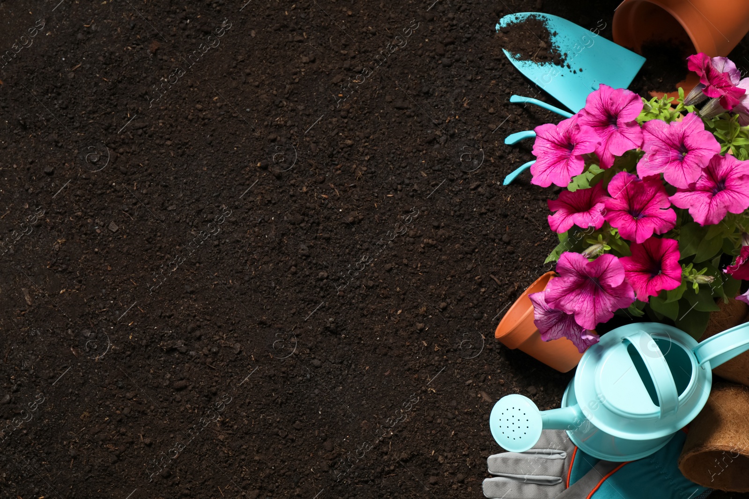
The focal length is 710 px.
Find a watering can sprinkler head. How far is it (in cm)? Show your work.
Position in the image: (527, 422)
Opposite edges: (489, 425), (582, 417)
Span in pixels = sqrt((582 - 489)^2 + (425 - 417)^2) = 93 px
True span: about 8.7 cm
Depth = focal length * true span / span in pixels = 710 * 8.7 / 93 = 66.4 cm
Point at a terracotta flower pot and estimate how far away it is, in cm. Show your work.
Position in the image: (530, 334)
Opposite edges: (513, 304), (565, 372)
Span in pixels = sqrt((565 - 513)^2 + (372 - 304)^2) = 86 px
True span: about 9.9 cm
Depth = focal length * true span / span in pixels = 710 * 9.9 / 86 = 81.7 cm
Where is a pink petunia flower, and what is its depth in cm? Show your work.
Position in the image: (589, 288)
Opposite edges: (547, 285), (634, 292)
Span in pixels = sqrt((634 - 547)^2 + (292 - 285)^2) = 87 px
True span: about 7.1 cm
Depth = focal length * true span / span in pixels = 710 * 7.1 / 87 = 57.9 cm
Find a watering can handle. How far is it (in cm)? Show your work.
Position in the image: (657, 371)
Opposite edges: (638, 330), (675, 410)
Span in pixels = sqrt((675 - 638)^2 + (410 - 330)^2) = 88 px
True span: about 7.5 cm
Depth = focal length * true span / span in pixels = 710 * 7.5 / 88 = 60.5 cm
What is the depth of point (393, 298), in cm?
88.1
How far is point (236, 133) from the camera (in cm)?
90.5
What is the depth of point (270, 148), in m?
0.901
